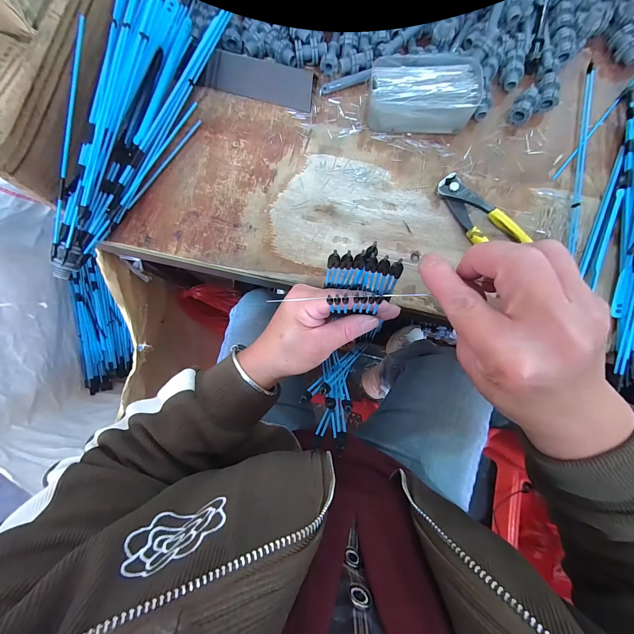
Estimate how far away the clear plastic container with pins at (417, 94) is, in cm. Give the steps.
Edge pixels: (368, 95), (482, 95)
Actual size: about 13.0 cm
Size in pixels = 482 - 368 = 114 px
Focal length: about 290 px
Depth = focal length * actual size / size in pixels = 290 * 13.0 / 114 = 33.1 cm
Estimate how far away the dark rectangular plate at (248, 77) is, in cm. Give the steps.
Edge pixels: (206, 66), (312, 93)
Actual size: about 12.7 cm
Size in pixels = sqrt((312 - 206)^2 + (93 - 66)^2) = 109 px
Depth = focal length * actual size / size in pixels = 290 * 12.7 / 109 = 33.8 cm
